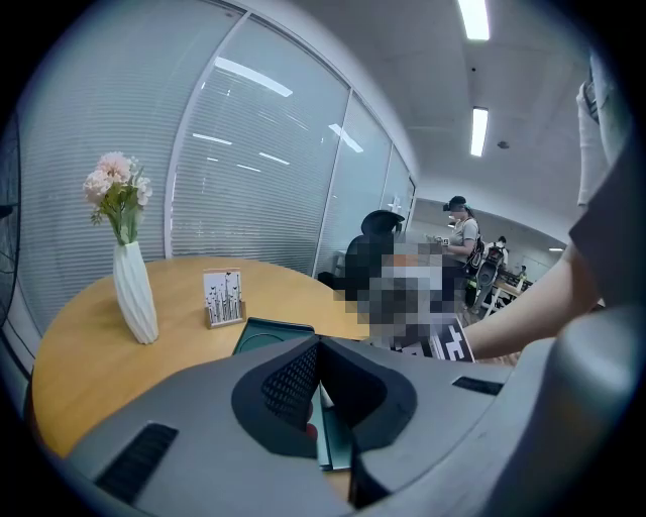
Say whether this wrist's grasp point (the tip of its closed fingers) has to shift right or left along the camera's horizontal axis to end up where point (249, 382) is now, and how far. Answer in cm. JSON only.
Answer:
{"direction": "left", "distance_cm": 3.7}

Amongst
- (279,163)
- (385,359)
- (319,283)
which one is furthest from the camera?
(279,163)

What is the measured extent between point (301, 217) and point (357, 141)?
3.701 ft

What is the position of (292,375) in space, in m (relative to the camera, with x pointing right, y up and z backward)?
(-0.017, -0.062, -0.069)

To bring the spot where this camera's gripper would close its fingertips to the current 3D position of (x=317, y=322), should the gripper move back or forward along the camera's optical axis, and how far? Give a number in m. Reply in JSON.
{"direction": "forward", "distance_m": 0.343}

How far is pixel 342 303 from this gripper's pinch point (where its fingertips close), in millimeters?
517

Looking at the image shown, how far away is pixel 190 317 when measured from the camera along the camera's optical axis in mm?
322

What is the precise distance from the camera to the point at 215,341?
28.6 cm

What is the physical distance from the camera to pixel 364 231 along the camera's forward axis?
0.840 meters

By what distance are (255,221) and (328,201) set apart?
0.737 metres

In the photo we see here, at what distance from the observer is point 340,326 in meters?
0.455

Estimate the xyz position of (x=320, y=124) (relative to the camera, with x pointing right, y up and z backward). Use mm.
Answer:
(-31, 1136, -1045)

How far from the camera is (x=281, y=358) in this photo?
0.069 metres

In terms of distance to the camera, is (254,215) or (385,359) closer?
(385,359)

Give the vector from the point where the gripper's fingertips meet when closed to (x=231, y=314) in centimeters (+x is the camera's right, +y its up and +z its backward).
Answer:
(-25.7, -9.7, -25.1)

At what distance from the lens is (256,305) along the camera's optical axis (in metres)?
0.467

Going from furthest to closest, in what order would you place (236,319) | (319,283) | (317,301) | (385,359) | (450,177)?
1. (450,177)
2. (319,283)
3. (317,301)
4. (236,319)
5. (385,359)

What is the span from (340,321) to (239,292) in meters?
0.324

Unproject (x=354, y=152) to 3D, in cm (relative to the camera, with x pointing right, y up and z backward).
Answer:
(33.5, 115.9, -145.5)

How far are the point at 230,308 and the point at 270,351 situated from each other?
36.5cm

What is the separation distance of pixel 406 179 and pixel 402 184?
0.964ft

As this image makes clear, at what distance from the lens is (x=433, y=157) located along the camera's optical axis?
316.4cm

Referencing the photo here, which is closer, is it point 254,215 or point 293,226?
point 254,215

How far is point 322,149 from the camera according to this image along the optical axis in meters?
1.156

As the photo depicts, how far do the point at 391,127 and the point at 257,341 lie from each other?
296.1 centimetres

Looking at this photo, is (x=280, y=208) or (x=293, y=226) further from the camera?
(x=293, y=226)

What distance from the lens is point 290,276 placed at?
2.518 ft
